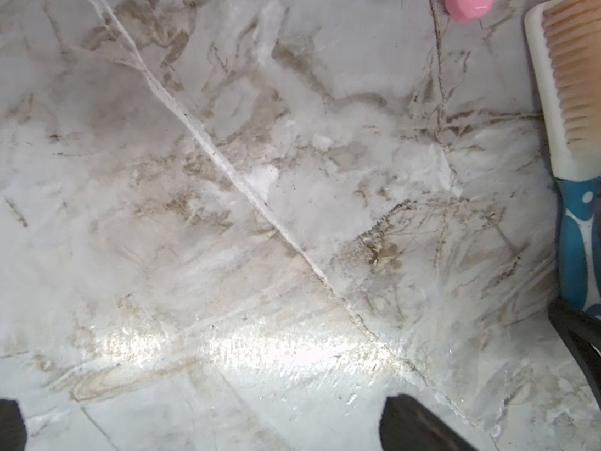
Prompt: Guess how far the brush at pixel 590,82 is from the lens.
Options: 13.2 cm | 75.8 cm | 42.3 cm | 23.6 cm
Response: 23.6 cm

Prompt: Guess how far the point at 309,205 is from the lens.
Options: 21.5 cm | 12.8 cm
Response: 21.5 cm

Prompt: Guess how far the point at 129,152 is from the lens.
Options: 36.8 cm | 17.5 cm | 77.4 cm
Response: 17.5 cm

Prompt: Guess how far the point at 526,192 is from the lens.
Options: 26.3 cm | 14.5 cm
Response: 26.3 cm

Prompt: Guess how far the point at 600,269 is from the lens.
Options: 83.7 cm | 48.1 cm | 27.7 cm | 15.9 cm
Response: 27.7 cm

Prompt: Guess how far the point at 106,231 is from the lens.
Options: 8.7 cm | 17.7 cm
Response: 17.7 cm

